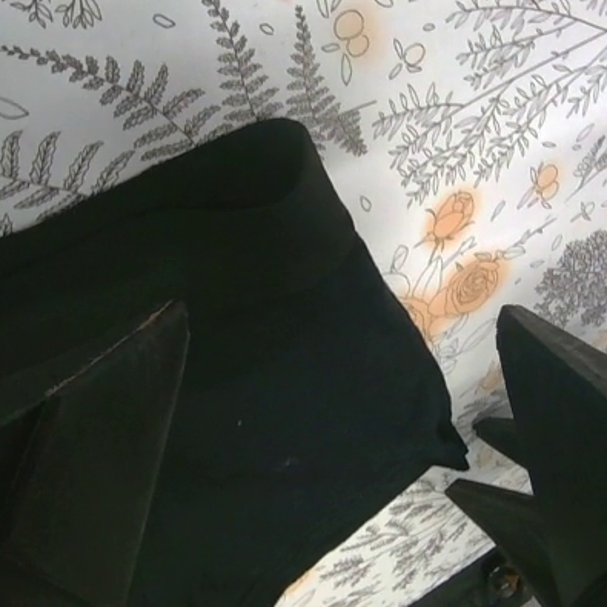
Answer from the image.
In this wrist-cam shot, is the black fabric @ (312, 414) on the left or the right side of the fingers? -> Left.
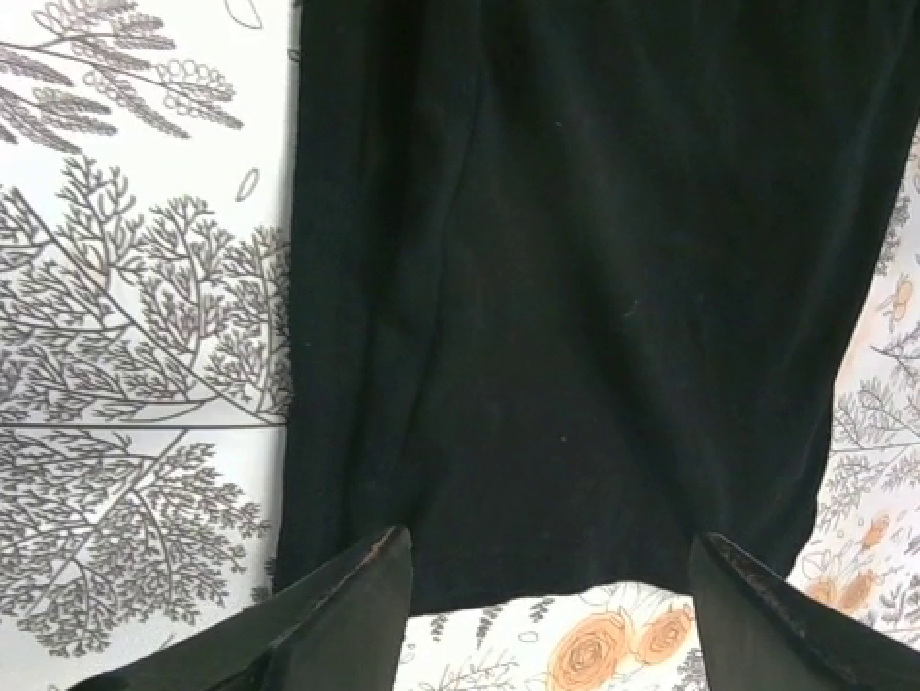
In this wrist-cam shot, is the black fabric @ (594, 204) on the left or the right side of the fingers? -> Right.
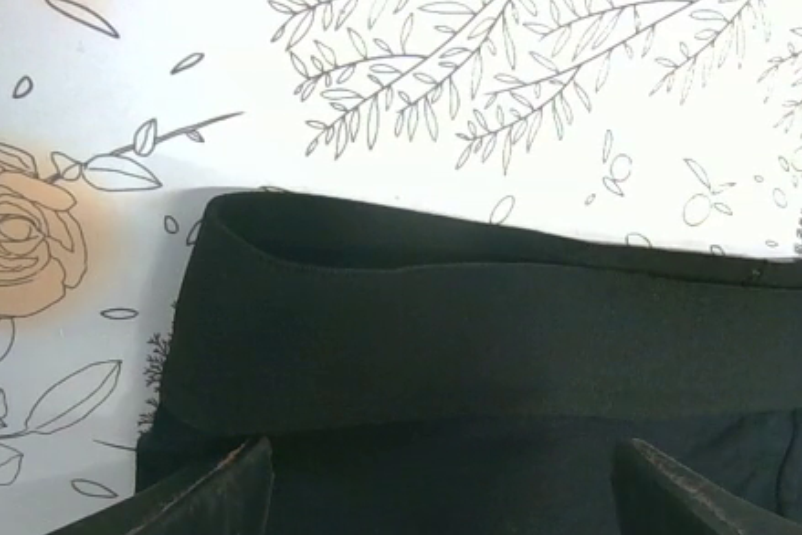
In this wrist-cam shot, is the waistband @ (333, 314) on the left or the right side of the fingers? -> Left.
